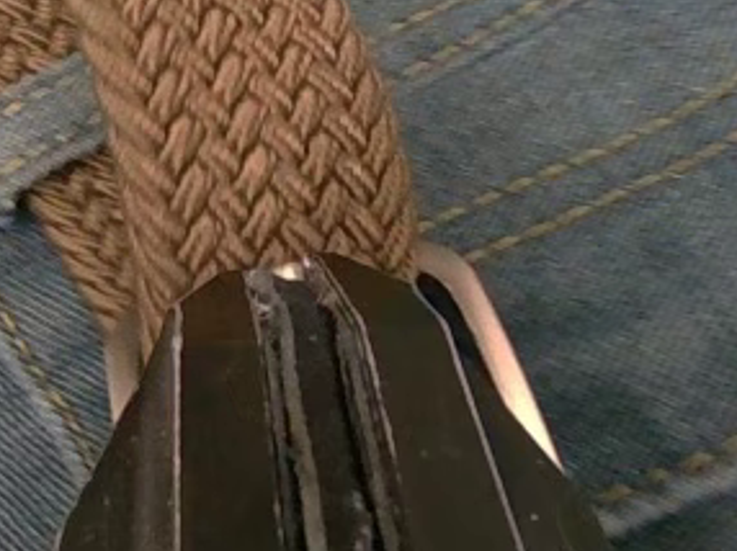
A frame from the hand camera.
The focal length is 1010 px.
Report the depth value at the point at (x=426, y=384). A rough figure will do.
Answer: 7 cm or so.
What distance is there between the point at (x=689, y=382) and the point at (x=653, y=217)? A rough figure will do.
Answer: It comes to 2 cm.
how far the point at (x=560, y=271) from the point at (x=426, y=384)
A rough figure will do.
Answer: About 5 cm apart.
